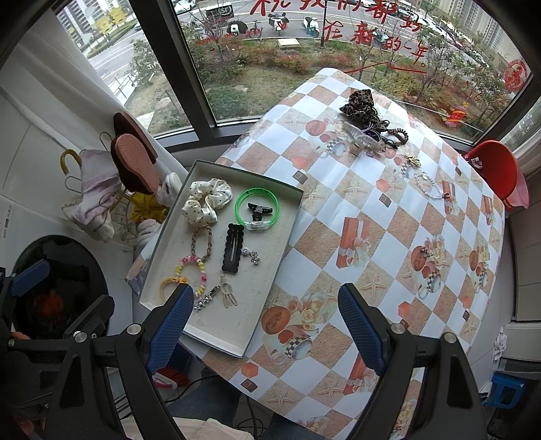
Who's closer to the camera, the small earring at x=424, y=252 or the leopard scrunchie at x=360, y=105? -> small earring
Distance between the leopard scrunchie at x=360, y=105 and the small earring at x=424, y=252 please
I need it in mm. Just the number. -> 350
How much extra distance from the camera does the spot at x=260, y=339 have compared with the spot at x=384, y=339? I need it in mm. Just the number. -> 252
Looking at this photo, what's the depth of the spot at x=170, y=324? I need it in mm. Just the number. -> 85
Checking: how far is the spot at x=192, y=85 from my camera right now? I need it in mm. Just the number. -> 567
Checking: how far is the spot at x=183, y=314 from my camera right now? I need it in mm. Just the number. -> 100
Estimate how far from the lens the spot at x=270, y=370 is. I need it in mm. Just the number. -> 299
